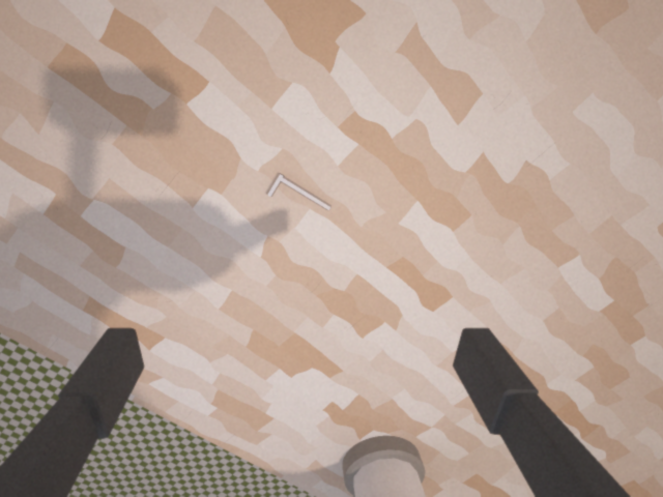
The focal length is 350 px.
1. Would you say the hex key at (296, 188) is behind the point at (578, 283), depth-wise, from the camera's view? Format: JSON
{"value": false}
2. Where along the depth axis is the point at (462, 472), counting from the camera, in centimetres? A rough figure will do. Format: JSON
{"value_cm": 43}
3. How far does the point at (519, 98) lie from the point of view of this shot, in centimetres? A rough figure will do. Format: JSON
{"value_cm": 26}
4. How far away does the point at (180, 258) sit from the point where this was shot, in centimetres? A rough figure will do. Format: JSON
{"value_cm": 28}
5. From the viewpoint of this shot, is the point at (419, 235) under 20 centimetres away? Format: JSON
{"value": false}
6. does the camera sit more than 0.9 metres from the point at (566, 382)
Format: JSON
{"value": false}
